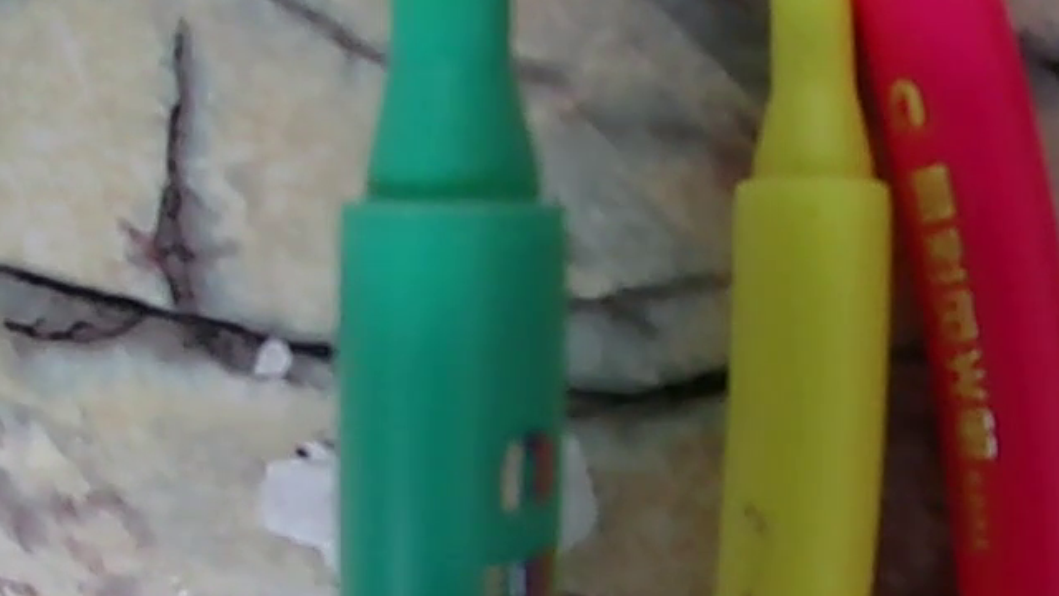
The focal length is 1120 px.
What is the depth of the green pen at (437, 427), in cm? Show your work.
True size ≈ 1.3 cm
Opposite edges: (340, 427), (561, 427)
Size in the image = 561 - 340 = 221 px
Depth = focal length · true size / size in the image = 1120 · 1.3 / 221 = 6.6 cm
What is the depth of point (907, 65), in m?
0.09
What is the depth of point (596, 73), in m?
0.11
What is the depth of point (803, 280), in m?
0.09
